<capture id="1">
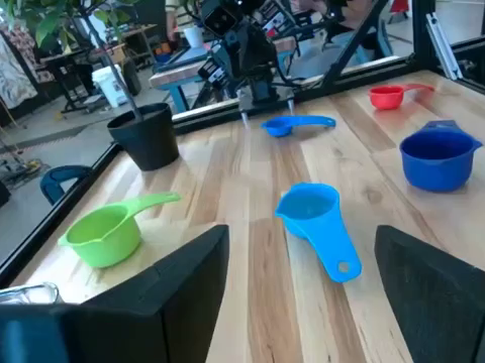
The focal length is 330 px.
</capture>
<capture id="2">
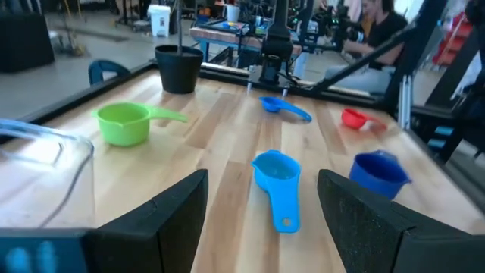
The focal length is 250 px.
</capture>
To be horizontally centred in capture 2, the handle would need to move right.
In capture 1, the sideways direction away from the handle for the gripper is right.
